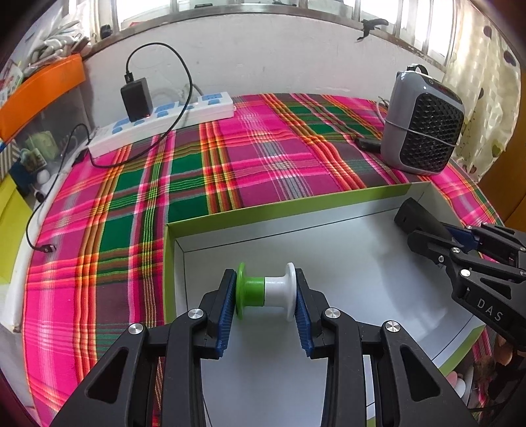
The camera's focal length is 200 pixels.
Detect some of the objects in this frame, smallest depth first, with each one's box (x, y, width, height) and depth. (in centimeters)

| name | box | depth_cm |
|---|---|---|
| white box with green rim | [163, 182, 321, 245] | 14.5 |
| black power adapter | [121, 72, 32, 50] | 21.3 |
| white power strip | [88, 92, 147, 66] | 23.1 |

